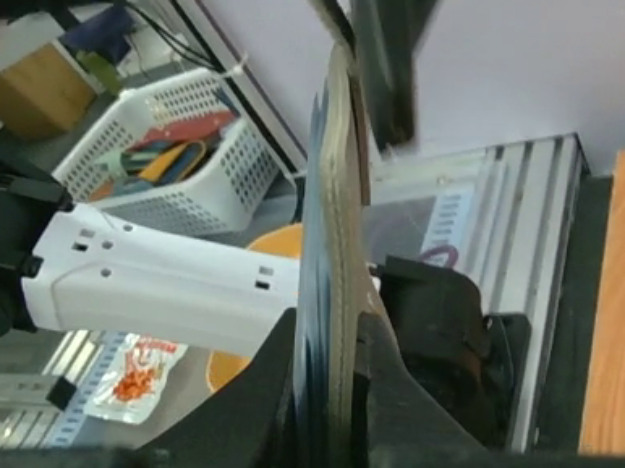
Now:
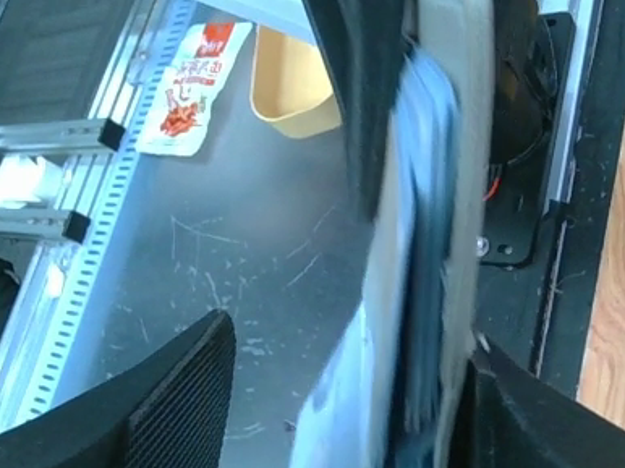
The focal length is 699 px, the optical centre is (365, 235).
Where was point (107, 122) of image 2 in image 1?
[60, 379]
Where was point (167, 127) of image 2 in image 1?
[120, 391]
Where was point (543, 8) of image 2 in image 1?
[499, 308]
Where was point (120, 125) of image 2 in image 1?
[73, 384]
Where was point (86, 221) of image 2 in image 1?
out of view
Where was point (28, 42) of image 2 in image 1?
hidden
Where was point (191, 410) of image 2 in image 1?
on the gripper
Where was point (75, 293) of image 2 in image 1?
out of view
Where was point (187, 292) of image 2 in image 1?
out of view
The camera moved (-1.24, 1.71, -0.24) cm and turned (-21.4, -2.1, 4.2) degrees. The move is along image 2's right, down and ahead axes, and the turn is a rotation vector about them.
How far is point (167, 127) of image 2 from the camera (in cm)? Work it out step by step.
In image 1: (120, 391)
Lens distortion: small
Corrected for the turn = (120, 391) rotated by (21.4, 2.1, -4.2) degrees = (155, 143)
Shift in y = 143 - 127 = 16 px
Pixels from centre = 143 - 235 = -92 px
Depth = (focal length * move down - pixels from centre * move ahead) / shift = (699 * 1.71 - (-92) * (-0.24)) / 16 = (1195.29 - 22.08) / 16 = 1173.21 / 16 = 73.3 cm
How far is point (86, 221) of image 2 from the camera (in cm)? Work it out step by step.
In image 1: out of view, so can't triangulate
Depth ~ 73.7 cm
